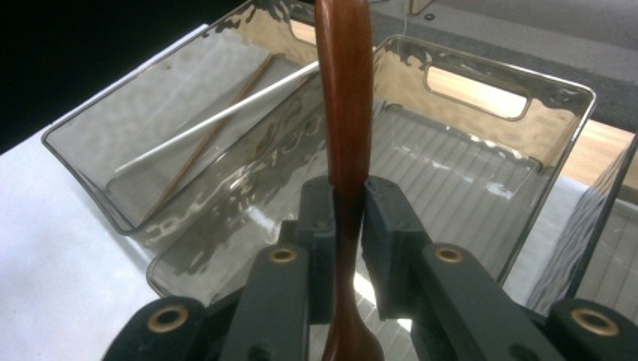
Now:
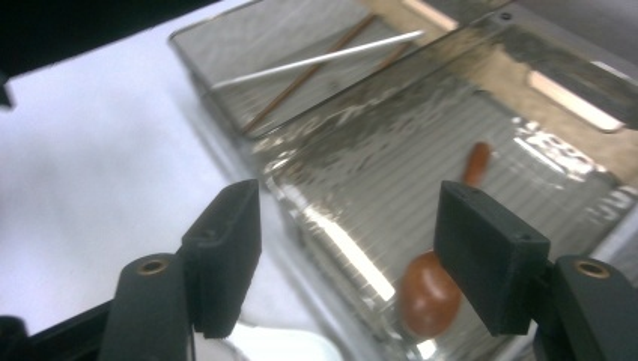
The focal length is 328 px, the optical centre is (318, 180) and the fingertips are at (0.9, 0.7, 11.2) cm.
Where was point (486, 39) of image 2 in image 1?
[376, 51]
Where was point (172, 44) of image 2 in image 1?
[47, 145]
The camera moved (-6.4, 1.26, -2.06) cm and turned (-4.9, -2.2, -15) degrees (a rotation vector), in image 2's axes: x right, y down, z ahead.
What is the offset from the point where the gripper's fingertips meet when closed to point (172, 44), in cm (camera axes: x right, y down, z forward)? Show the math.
In image 1: (47, 145)
Lens distortion: small
With the camera's turn undone = (47, 145) rotated by (4.9, 2.2, 15) degrees = (83, 51)
Disparity in x = 83 − 172 = -89 px
Pixels from centre = 83 − 318 = -235 px
Depth = (focal length × move right − pixels from centre × move ahead) ÷ disparity = (328 × (-6.4) − (-235) × (-2.06)) ÷ (-89) = (-2099.2 − 484.1) ÷ (-89) = -2583.3 ÷ (-89) = 29.0 cm
Right of the camera ≈ -13.0 cm
Down from the camera ≈ -12.2 cm
From the fingertips = (right, down, depth) − fingertips = (-13.0, -12.2, 29.0) − (0.9, 0.7, 11.2) = (-13.9, -12.9, 17.8) cm
Between the fingers? no
